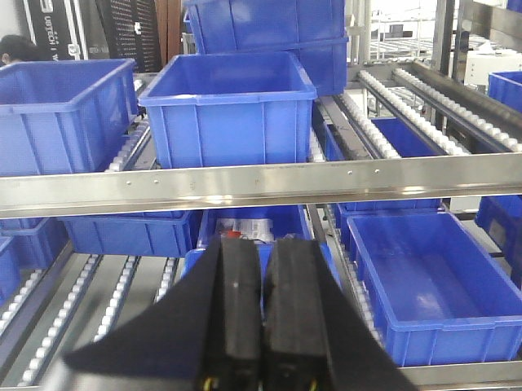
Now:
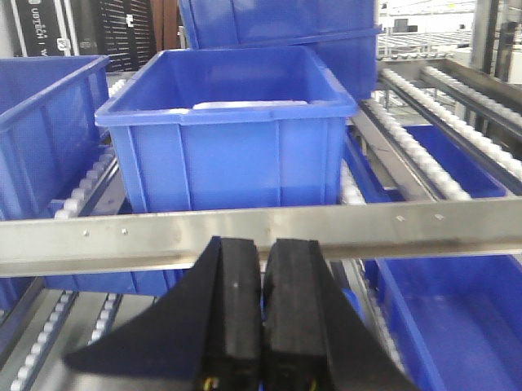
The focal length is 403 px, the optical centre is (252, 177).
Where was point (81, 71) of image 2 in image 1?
[118, 70]
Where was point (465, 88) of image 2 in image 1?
[423, 85]
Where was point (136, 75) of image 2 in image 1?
[161, 72]
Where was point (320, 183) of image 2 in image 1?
[294, 148]
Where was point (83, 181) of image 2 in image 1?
[120, 152]
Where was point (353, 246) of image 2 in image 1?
[318, 193]
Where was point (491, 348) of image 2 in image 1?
[440, 293]
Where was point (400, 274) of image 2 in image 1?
[368, 236]
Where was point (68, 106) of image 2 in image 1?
[109, 96]
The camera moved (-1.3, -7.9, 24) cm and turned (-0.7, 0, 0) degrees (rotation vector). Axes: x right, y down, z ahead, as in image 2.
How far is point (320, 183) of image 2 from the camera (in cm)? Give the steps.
Same point in image 1: (294, 148)
Lens distortion: small
With the camera's turn undone = (294, 148) rotated by (0.7, 0, 0) degrees = (294, 143)
Shift in y = 143 - 183 = -40 px
Pixels from centre = 143 - 177 = -34 px
Depth = (focal length * move down - pixels from centre * move ahead) / shift = (403 * (-7.9) - (-34) * 24) / (-40) = (-3183.7 - (-816)) / (-40) = -2367.7 / (-40) = 59.2 cm
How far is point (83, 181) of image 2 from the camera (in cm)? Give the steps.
Same point in image 1: (120, 152)
Lens distortion: small
With the camera's turn undone = (120, 152) rotated by (0.7, 0, 0) degrees = (120, 147)
Shift in x = 120 - 83 = 37 px
Pixels from centre = 120 - 252 = -132 px
Depth = (focal length * move right - pixels from centre * move ahead) / shift = (403 * (-1.3) - (-132) * 24) / 37 = (-523.9 - (-3168)) / 37 = 2644.1 / 37 = 71.5 cm
